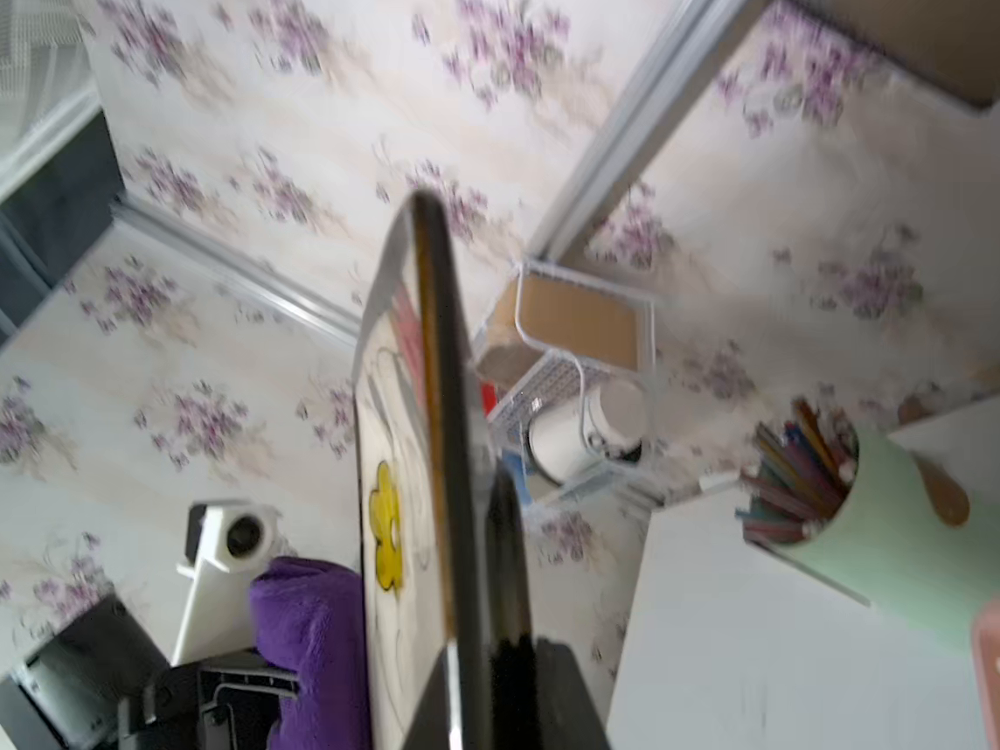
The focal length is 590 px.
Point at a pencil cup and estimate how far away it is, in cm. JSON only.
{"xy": [927, 552], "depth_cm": 38.7}
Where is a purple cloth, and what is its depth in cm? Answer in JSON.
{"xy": [309, 595], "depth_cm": 25.4}
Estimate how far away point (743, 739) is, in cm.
57.4
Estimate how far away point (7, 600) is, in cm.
67.0
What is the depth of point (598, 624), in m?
0.892
